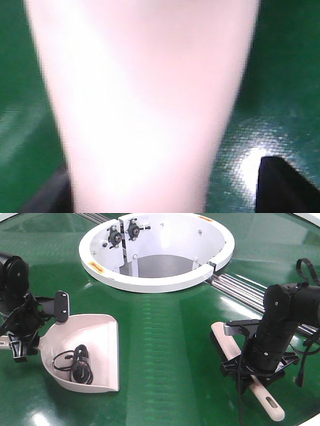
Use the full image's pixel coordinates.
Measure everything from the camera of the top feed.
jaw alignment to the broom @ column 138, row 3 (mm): 5 to the left, 54 up
